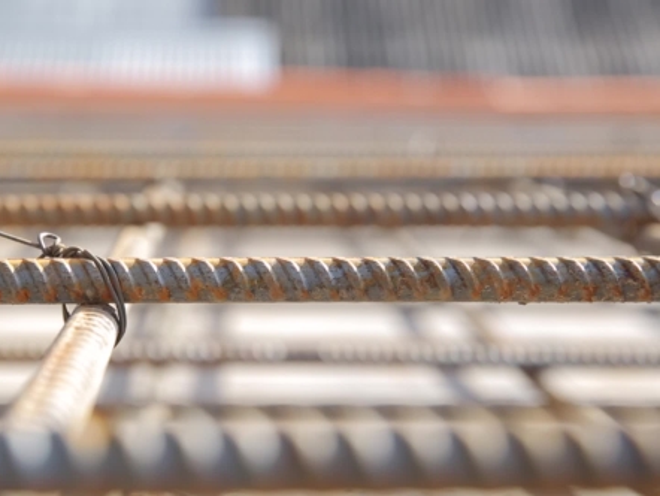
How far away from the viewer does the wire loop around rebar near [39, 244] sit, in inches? 15.8
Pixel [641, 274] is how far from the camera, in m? 0.388
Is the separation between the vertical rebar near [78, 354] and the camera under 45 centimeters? yes
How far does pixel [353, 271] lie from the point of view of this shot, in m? 0.388
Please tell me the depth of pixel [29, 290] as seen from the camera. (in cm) 38.3
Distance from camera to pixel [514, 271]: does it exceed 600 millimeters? no
